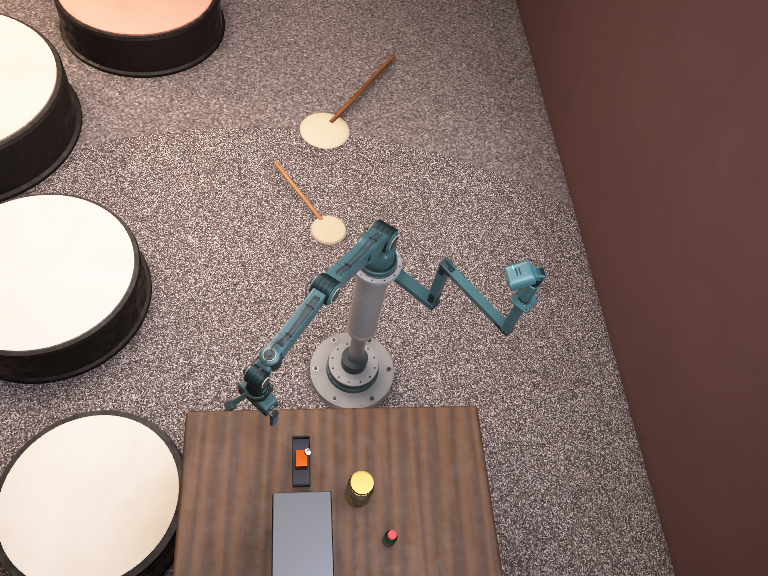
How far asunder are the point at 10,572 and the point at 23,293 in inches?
43.12

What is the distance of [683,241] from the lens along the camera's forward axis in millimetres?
2759

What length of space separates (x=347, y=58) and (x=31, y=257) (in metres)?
2.238

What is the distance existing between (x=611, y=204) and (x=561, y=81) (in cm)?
100.9

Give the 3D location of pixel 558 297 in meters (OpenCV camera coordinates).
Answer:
(0.892, 0.049, 3.460)

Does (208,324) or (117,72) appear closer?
(208,324)

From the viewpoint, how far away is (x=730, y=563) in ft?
8.061

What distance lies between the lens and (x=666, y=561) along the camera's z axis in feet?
9.265

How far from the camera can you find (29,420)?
2.775 m

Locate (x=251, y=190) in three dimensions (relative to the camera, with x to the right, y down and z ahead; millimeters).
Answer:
(-696, -512, 3555)

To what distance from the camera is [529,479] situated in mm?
2931

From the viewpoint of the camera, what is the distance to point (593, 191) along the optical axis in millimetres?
3556

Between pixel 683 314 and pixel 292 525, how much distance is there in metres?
1.913

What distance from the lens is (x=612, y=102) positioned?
336.0 centimetres

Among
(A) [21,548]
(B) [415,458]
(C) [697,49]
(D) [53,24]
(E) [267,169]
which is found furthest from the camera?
(D) [53,24]

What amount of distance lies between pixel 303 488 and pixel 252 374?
41.8 centimetres

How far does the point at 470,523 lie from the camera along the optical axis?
195.2 centimetres

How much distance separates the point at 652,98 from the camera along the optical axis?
118.05 inches

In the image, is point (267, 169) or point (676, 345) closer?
point (676, 345)

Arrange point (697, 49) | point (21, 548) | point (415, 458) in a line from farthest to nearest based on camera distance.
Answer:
point (697, 49)
point (21, 548)
point (415, 458)

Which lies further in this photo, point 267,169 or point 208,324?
point 267,169

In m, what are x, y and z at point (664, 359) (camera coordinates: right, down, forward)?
(1.198, 0.305, 2.888)

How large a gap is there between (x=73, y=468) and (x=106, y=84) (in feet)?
7.473
